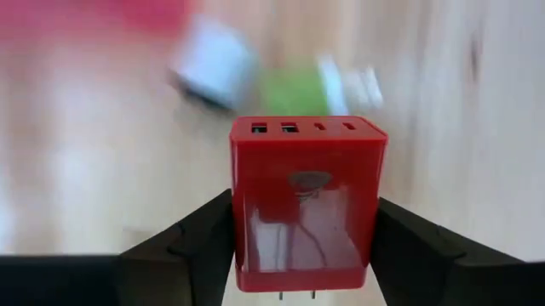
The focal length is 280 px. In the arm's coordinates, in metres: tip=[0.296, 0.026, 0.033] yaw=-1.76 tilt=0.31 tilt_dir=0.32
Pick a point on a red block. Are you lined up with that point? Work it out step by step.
Red block: pixel (306, 204)
Where the gripper would land: (300, 201)
Offset right in the image ≈ 0.004 m
Offset up in the image ≈ 0.006 m
Image right, in the arm's axes = (cos(yaw), sin(yaw)) = (cos(-1.76), sin(-1.76)) = (-0.188, -0.982)
Image up, in the arm's axes = (-sin(yaw), cos(yaw)) = (0.982, -0.188)
Move = offset right × image right + offset up × image up = 0.004 × (-0.188, -0.982) + 0.006 × (0.982, -0.188) = (0.005, -0.005) m
New position = tip + move = (0.296, 0.026) + (0.005, -0.005) = (0.301, 0.021) m
Length of the move = √(0.005² + (-0.005)²) = 0.007 m
Lined up (within 0.02 m)? 0.007 < 0.02, so yes
